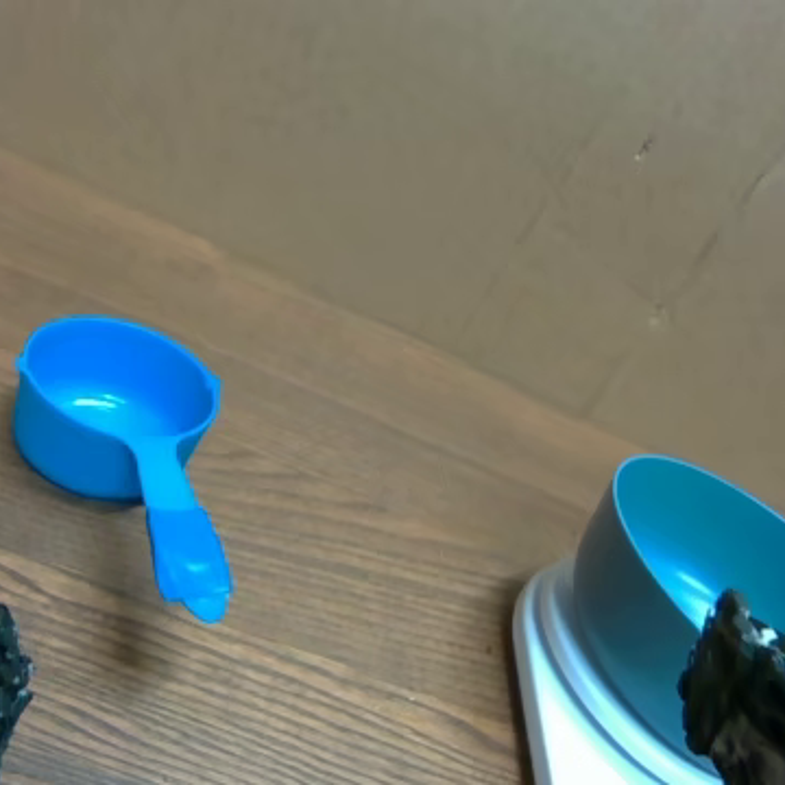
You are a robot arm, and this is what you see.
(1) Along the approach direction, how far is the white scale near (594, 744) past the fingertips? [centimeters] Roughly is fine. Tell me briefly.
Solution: About 14 cm, forward only.
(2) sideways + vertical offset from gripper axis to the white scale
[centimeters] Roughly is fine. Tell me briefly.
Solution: About 10 cm to the right and 20 cm down.
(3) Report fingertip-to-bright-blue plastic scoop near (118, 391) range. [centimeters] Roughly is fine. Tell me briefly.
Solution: I estimate 30 cm.
